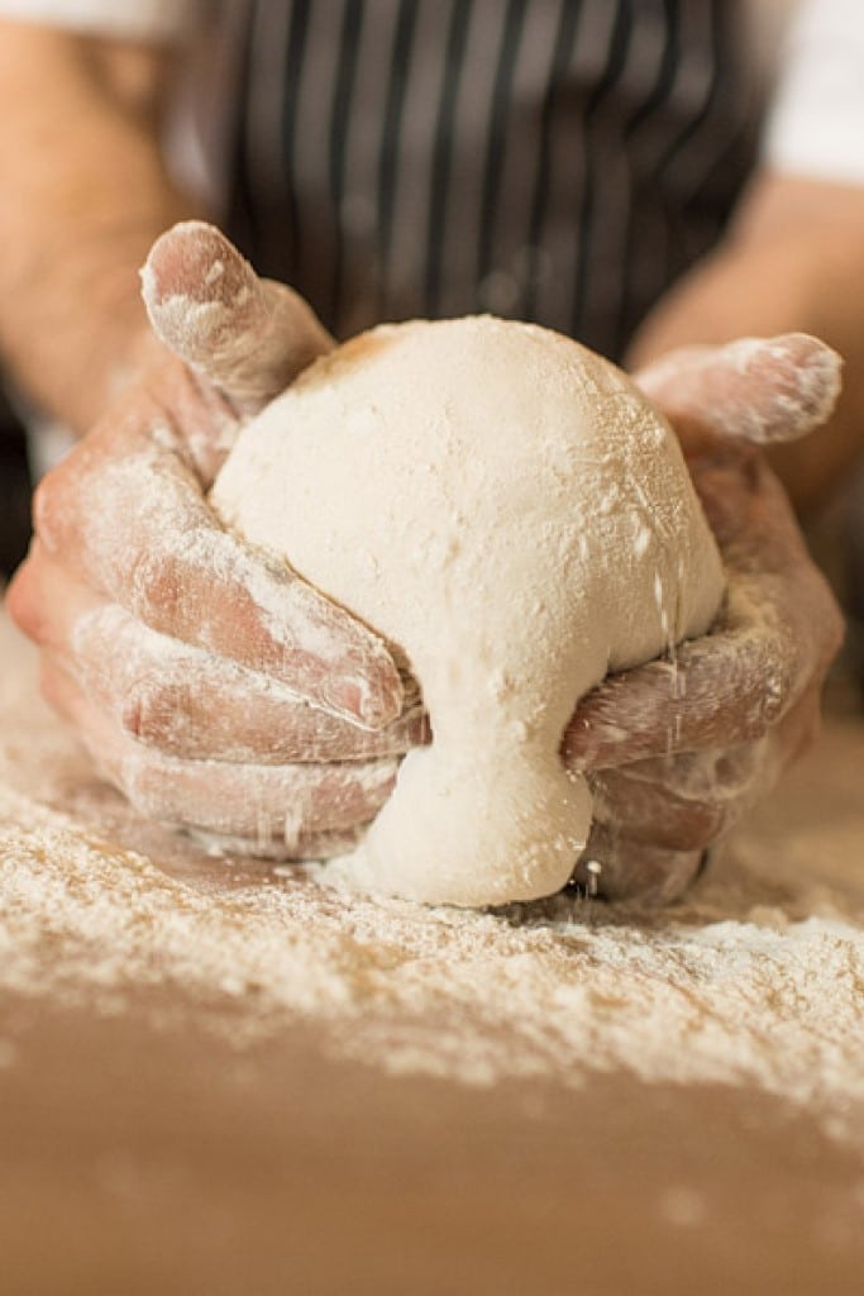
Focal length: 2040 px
[request] What depth would a depth sensor at the camera report for the point at (426, 1051)? Answer in millimeters. Roughly is fine.
[reply] 468
[request] please estimate depth for the floured dough at (482, 571)
Answer in millimeters. Roughly is fine.
[reply] 531
[request] How far apart are the floured dough at (482, 571) and the point at (426, 1051) in real space, point to point? Answer in millimeters. Roughly is fine.
[reply] 130
[request] At what distance from the camera does the point at (420, 375) appear? Answer in millimeters. Roughly is fine.
[reply] 563
[request] the point at (134, 505) further than 1100 millimeters from cam
[reply] no
[request] Where along the depth axis is the point at (641, 1009), counting from the camera? Answer in millimeters. Roughly is fine.
[reply] 497
